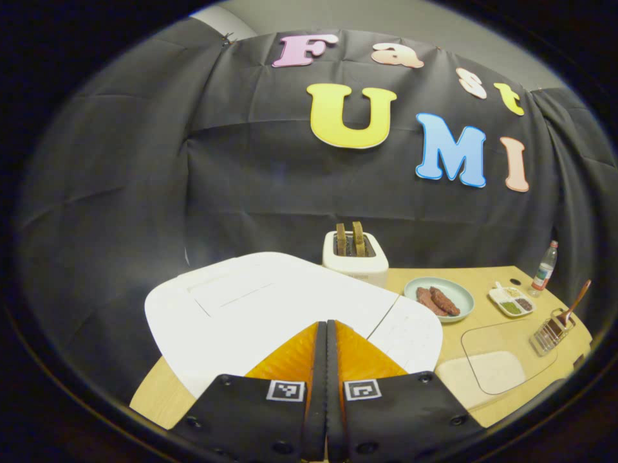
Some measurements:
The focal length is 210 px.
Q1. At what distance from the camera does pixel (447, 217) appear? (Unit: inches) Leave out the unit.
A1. 28.1

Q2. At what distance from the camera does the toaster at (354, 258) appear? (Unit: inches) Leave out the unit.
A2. 16.7

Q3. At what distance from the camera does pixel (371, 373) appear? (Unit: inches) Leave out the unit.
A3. 2.9

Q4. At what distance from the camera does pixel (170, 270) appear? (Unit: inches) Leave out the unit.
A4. 30.5

